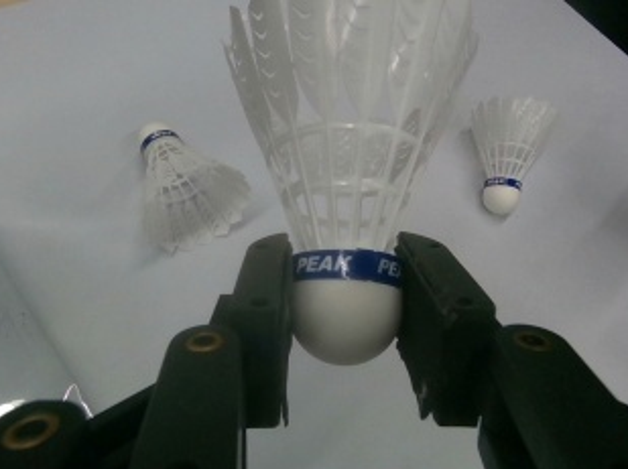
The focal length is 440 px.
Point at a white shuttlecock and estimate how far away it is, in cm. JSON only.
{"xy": [511, 120], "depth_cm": 31.1}
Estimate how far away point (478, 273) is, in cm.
30.6
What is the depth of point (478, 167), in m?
0.346
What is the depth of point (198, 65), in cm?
32.2
